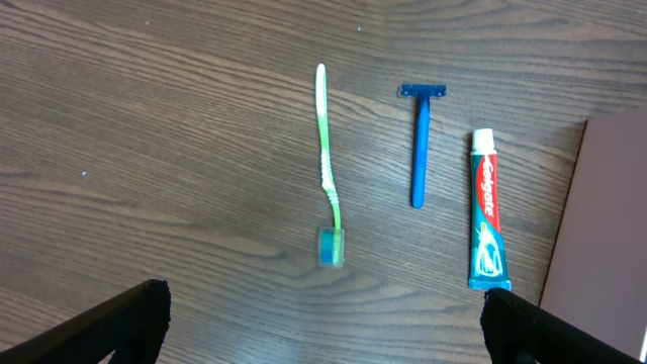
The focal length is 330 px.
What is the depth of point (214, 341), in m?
0.319
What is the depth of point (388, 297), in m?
0.311
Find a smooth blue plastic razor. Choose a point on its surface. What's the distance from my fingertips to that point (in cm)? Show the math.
Where the fingertips would meet: pixel (321, 299), depth ≈ 9.5 cm
Smooth blue plastic razor: pixel (423, 91), depth ≈ 29.8 cm
Ahead = object depth − fingertip depth = 29.8 − 9.5 = 20.3 cm
Right of the fingertips ≈ 9.1 cm
Down from the fingertips ≈ -11.7 cm
Total distance = √(ahead² + right² + down²) = √(20.3² + 9.1² + (-11.7)²) = 25.1 cm
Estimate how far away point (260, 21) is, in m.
0.318
